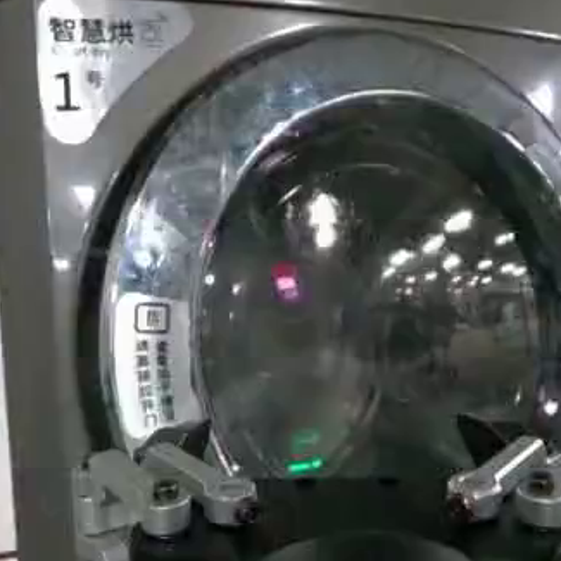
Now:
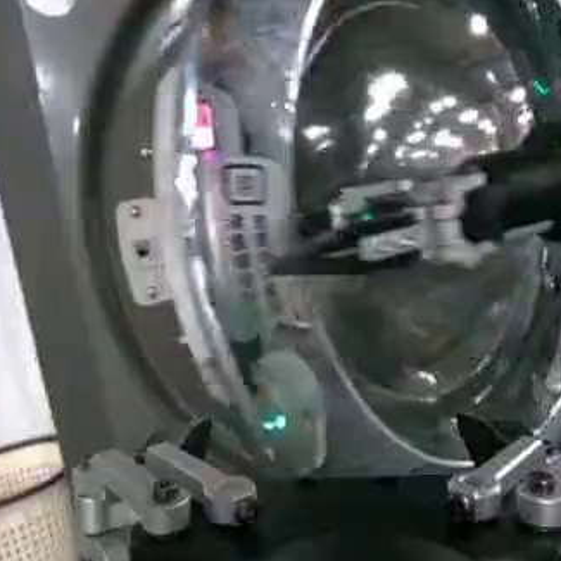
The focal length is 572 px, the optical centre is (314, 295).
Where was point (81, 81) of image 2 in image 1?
[91, 200]
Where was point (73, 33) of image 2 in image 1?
[86, 160]
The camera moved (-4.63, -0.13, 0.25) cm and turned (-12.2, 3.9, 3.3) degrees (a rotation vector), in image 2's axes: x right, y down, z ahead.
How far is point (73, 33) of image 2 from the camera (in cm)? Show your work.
Match in image 1: (86, 160)
Lens distortion: small
Without the rotation = (86, 160) rotated by (12.2, -3.9, -3.3) degrees = (8, 32)
Parallax in x = 8 − 73 = -65 px
Pixels from centre = 8 − 314 = -306 px
Depth = (focal length × move right − pixels from centre × move ahead) ÷ parallax = (572 × (-4.63) − (-306) × 0.25) ÷ (-65) = (-2648.36 − (-76.5)) ÷ (-65) = -2571.86 ÷ (-65) = 39.6 cm
